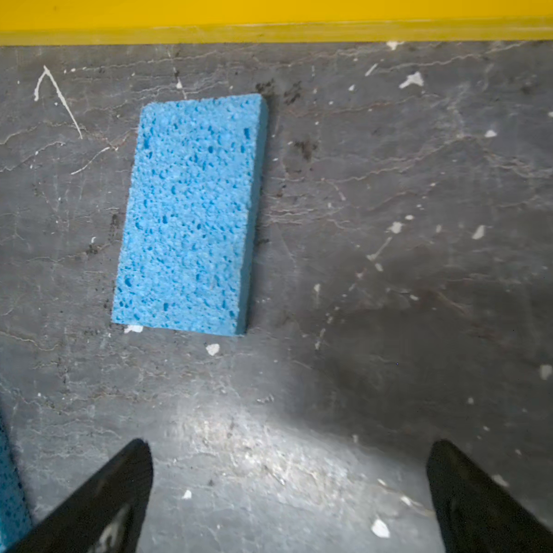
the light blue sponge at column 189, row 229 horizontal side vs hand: Left
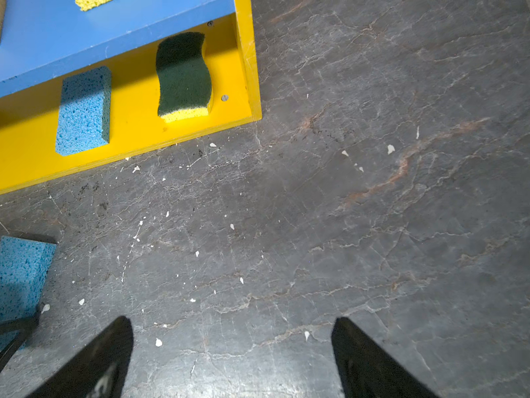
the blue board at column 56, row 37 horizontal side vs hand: Left
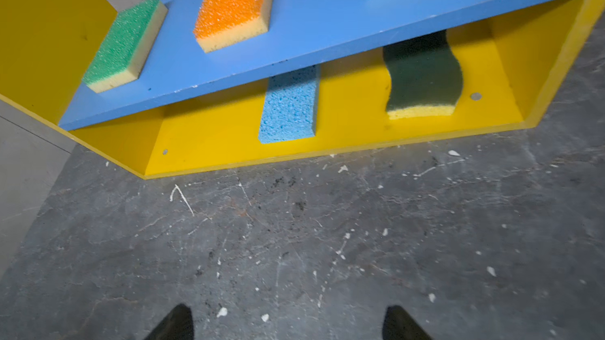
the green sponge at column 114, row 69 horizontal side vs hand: Left
